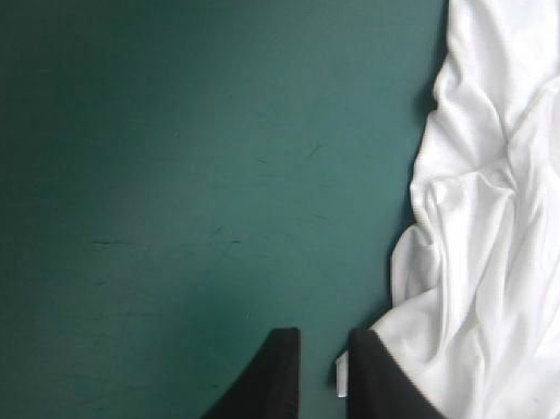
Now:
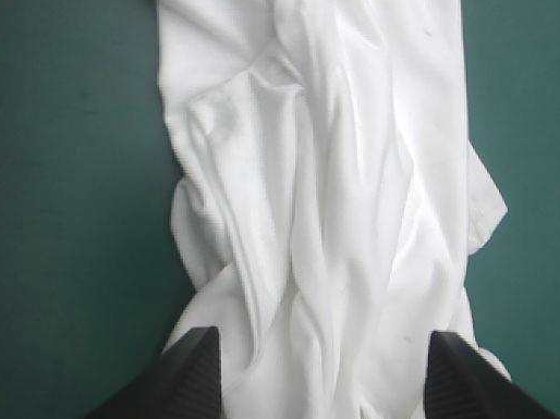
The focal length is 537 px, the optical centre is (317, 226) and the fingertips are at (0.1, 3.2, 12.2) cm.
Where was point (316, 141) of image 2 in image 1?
[513, 230]
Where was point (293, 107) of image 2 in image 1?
[505, 203]
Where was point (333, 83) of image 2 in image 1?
[541, 195]
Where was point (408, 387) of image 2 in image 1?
out of view
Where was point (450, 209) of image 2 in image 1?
out of view
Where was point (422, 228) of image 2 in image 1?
out of view
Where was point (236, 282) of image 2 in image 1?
[436, 302]
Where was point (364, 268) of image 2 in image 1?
[529, 325]
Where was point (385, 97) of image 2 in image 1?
out of view
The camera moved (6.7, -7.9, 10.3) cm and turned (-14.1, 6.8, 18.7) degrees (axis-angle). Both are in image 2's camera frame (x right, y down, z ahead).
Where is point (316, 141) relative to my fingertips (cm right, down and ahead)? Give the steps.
Same point in image 1: (513, 230)
Lens distortion: small
Without the rotation = (513, 230) rotated by (14.1, -6.8, -18.7) degrees = (420, 46)
Parallax in x = 420 − 316 = 104 px
Pixels from centre = 420 − 317 = 103 px
Depth = (focal length × move right − pixels from centre × move ahead) / parallax = (537 × 6.7 − 103 × 10.3) / 104 = (3597.9 − 1060.9) / 104 = 2537 / 104 = 24.4 cm
Right of the camera = (x − centre x) × depth / focal length = (316 − 317) × 24.4 / 537 = 0.0 cm
Down from the camera = (y − centre y) × depth / focal length = (141 − 226) × 24.4 / 537 = -3.9 cm
Offset = (right, down, depth) − fingertips = (0.0, -3.9, 24.4) − (0.1, 3.2, 12.2) = (-0.1, -7.1, 12.2) cm
Would the fingertips close on that exact spot? no
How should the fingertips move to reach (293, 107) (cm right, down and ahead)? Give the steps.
Same point in image 1: (505, 203)
Lens distortion: small
Without the rotation = (505, 203) rotated by (14.1, -6.8, -18.7) degrees = (406, 20)
Parallax in x = 406 − 293 = 113 px
Pixels from centre = 406 − 317 = 89 px
Depth = (focal length × move right − pixels from centre × move ahead) / parallax = (537 × 6.7 − 89 × 10.3) / 113 = (3597.9 − 916.7) / 113 = 2681.2 / 113 = 23.7 cm
Right of the camera = (x − centre x) × depth / focal length = (293 − 317) × 23.7 / 537 = -1.1 cm
Down from the camera = (y − centre y) × depth / focal length = (107 − 226) × 23.7 / 537 = -5.3 cm
Offset = (right, down, depth) − fingertips = (-1.1, -5.3, 23.7) − (0.1, 3.2, 12.2) = (-1.2, -8.5, 11.5) cm
Would the fingertips close on that exact spot? no
